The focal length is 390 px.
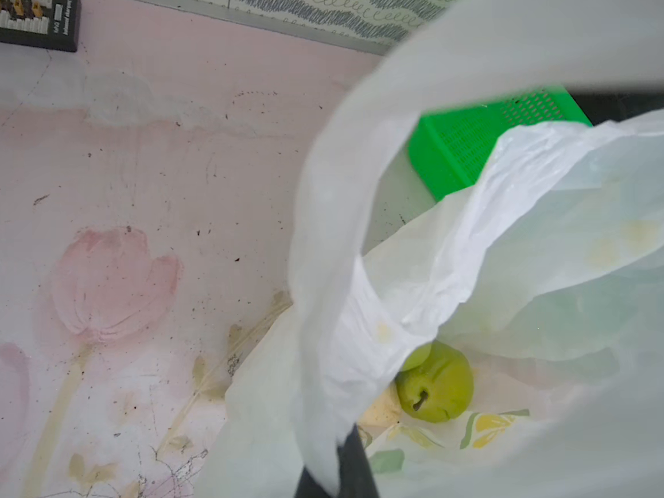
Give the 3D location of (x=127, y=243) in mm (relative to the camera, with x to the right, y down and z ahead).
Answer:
(-207, -6, 394)

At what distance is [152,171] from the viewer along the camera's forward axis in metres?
0.419

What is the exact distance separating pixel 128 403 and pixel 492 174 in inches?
14.27

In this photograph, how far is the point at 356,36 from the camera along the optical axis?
0.586m

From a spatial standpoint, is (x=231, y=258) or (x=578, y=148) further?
(x=231, y=258)

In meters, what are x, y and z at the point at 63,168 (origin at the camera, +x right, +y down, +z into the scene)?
(-0.271, -0.077, 0.391)

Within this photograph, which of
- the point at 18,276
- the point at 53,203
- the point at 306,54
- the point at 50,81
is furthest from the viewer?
the point at 306,54

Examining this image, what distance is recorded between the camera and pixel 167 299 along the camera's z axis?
1.290 ft

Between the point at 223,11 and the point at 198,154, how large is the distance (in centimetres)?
21.8

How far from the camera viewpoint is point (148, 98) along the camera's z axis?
0.439 metres

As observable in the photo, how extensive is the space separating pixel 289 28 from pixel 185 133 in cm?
23.1

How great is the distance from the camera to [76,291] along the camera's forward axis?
14.52 inches

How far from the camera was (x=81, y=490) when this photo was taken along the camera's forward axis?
33.5 cm

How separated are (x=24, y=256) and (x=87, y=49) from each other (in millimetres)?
229

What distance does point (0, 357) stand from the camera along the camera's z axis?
0.338 meters

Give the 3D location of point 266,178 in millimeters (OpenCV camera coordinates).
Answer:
(-79, -81, 463)

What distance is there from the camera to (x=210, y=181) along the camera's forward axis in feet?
1.439

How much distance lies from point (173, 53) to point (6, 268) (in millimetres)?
283

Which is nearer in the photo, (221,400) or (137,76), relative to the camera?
(221,400)

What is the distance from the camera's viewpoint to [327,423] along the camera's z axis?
8.8 centimetres

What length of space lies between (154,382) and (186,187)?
19.0cm

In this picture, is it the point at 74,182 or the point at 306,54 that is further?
the point at 306,54

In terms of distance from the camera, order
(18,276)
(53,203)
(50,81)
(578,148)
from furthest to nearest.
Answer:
(50,81) → (53,203) → (18,276) → (578,148)
